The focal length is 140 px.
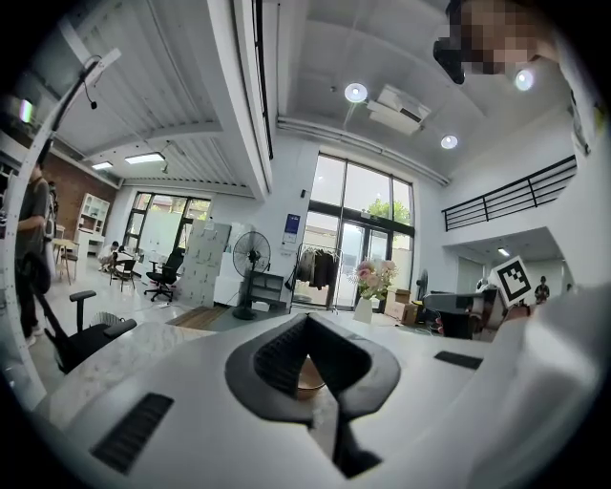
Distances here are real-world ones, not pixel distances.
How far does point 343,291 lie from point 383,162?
4224 millimetres

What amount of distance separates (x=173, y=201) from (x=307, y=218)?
4.089m

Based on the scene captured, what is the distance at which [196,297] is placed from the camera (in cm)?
247.0

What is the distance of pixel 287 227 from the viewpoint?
3392mm

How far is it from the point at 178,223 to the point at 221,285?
2.567 m

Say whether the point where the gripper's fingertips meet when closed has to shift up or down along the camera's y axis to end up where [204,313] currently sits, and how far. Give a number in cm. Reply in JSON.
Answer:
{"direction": "down", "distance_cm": 117.0}

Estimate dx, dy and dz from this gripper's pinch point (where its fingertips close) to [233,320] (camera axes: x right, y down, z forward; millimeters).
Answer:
(-1114, 1120, 1837)

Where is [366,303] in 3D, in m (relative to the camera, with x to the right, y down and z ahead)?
(0.233, 0.226, 0.509)

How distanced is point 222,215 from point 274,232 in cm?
135.9

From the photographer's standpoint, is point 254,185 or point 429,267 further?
point 429,267

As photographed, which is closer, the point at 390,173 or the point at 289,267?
the point at 289,267

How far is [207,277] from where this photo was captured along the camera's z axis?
2.565 m

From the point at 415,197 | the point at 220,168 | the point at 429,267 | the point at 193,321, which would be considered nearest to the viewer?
the point at 193,321

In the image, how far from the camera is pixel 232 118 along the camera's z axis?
1.161 metres

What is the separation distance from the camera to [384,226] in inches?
158.27

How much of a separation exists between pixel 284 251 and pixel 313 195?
5.771 feet

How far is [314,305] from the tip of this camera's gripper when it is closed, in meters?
3.709

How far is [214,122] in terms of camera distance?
1.411m

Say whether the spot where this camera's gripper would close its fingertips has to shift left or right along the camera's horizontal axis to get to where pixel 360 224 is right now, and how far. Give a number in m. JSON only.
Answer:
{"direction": "right", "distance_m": 1.564}

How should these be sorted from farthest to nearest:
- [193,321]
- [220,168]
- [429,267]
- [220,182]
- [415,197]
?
1. [415,197]
2. [429,267]
3. [220,182]
4. [220,168]
5. [193,321]

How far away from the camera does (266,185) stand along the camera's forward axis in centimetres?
314.2

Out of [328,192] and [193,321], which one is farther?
[328,192]

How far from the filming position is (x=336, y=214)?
12.618 feet

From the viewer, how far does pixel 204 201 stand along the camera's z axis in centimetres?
351.6

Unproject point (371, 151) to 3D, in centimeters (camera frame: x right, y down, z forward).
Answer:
(212.3, -297.3, 391.0)

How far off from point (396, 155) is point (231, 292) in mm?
5923

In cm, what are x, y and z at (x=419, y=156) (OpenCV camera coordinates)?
(420.8, -325.7, 400.7)
